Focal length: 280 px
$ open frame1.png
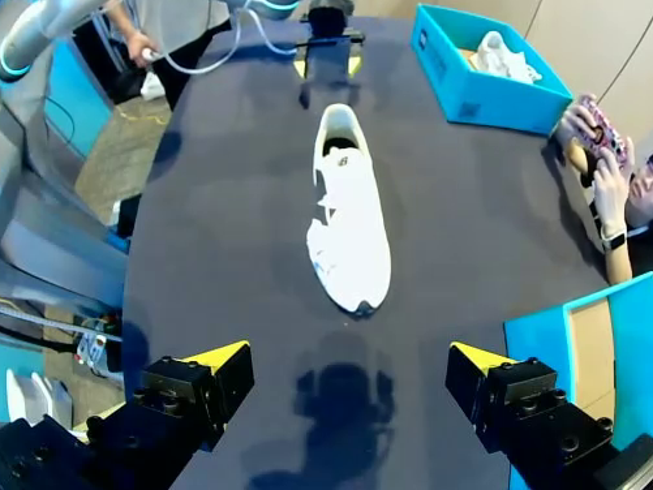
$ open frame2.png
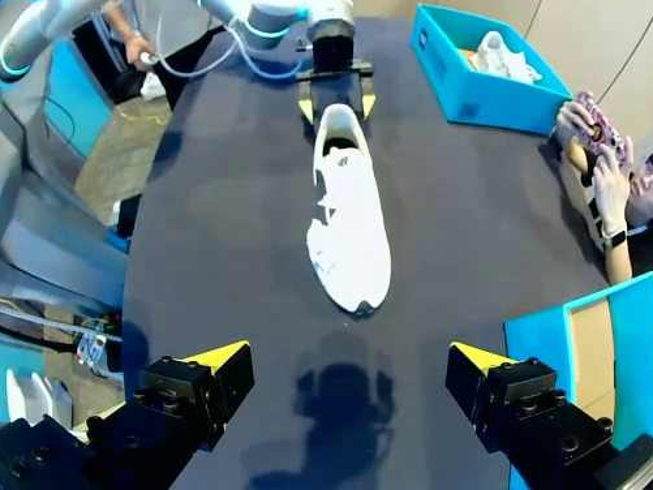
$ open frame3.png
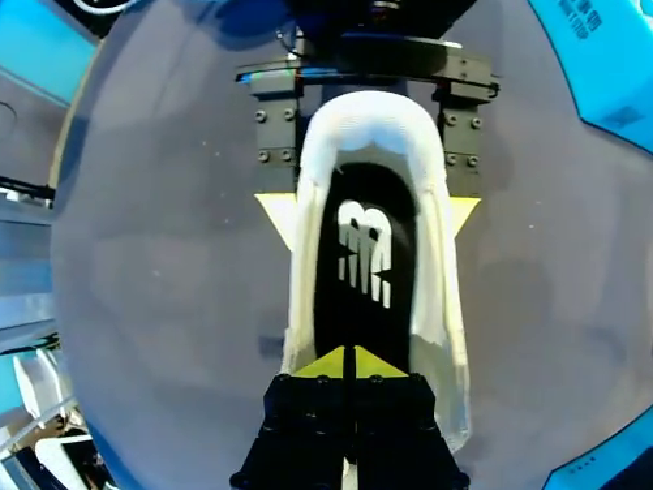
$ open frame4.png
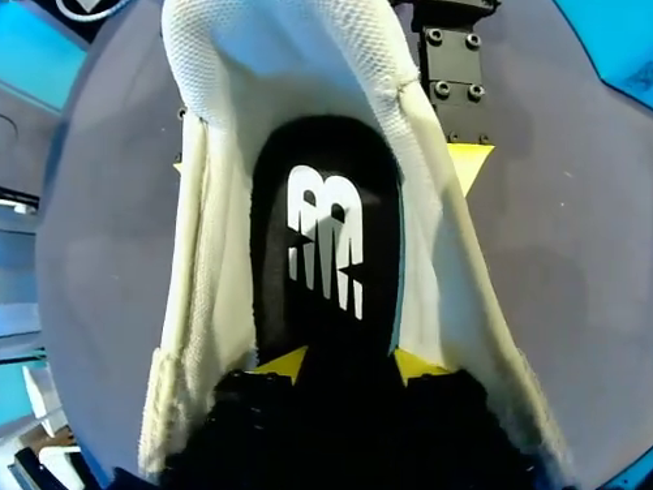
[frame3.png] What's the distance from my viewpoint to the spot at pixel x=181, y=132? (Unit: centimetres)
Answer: 20.7 cm
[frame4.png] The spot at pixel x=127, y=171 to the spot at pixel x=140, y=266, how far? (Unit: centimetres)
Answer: 7.8 cm
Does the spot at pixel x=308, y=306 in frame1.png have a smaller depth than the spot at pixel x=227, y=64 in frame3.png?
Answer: no
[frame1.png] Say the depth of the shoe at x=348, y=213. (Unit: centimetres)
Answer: 33.5 cm
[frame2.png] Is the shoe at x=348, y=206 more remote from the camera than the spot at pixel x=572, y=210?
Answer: no
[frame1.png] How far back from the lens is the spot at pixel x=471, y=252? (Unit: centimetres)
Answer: 39.3 cm
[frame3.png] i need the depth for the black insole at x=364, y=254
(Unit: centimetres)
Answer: 15.0 cm
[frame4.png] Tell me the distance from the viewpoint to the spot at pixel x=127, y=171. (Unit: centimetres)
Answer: 17.1 cm
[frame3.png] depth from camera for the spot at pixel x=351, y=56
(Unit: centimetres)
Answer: 10.2 cm
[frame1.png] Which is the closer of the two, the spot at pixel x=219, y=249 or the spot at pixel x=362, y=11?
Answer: the spot at pixel x=219, y=249
